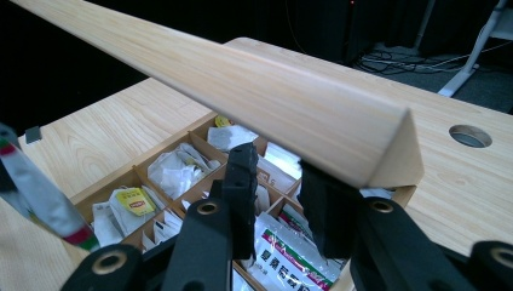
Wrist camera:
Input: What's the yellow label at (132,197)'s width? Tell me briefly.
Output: Approximately 21 mm.
